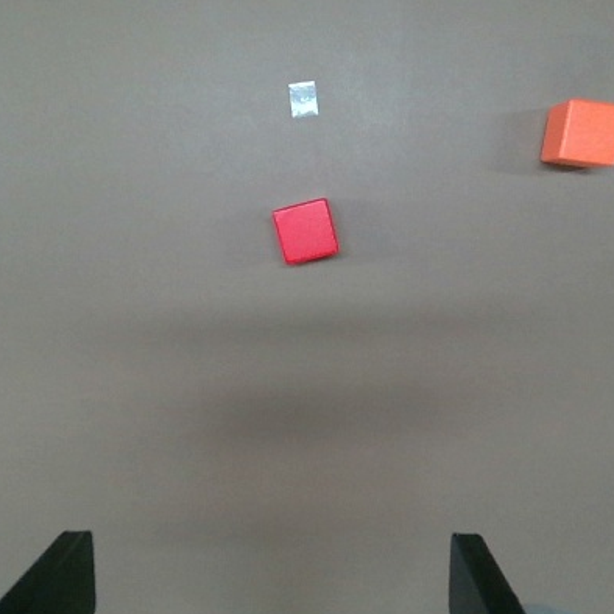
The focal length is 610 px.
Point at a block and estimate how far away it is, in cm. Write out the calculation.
Pixel: (585, 128)
Opposite edges: (578, 166), (589, 100)
Apparent size = sqrt((589 - 578)^2 + (166 - 100)^2) = 67 px
True size ≈ 5.3 cm
Depth = focal length * true size / apparent size = 610 * 5.3 / 67 = 48.3 cm
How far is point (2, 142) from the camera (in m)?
0.56
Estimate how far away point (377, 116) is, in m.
0.55
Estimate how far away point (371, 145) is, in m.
0.55
